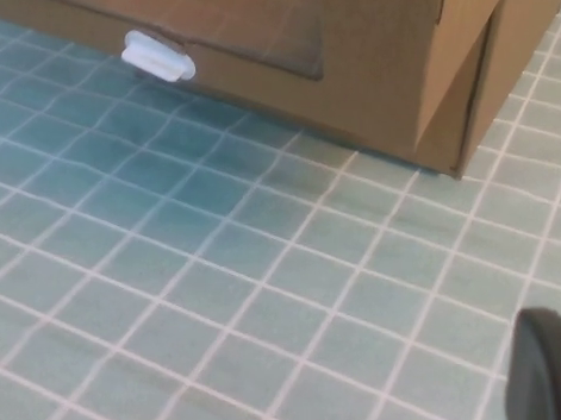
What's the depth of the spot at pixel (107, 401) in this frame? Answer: 0.377 meters
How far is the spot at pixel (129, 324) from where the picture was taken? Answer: 0.415 meters
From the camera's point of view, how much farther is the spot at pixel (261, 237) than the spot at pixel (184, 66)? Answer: 0.119 meters
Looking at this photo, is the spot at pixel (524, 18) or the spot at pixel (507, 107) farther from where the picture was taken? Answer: the spot at pixel (507, 107)
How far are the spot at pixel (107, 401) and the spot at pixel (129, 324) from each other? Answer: 0.051 meters
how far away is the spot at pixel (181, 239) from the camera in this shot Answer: 0.468 meters
